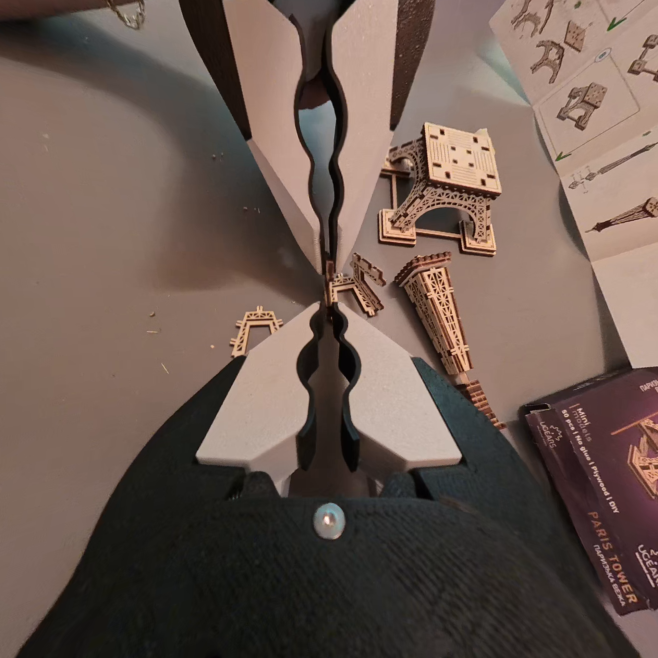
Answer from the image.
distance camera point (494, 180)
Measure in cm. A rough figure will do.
17
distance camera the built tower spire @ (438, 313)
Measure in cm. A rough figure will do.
15
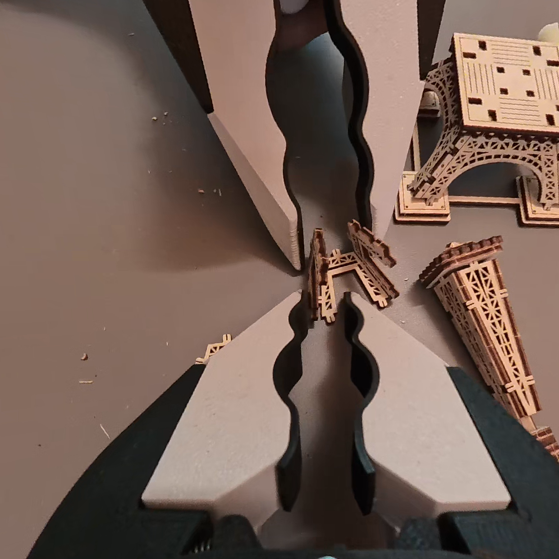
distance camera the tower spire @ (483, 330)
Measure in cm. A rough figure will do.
12
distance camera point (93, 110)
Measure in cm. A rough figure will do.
20
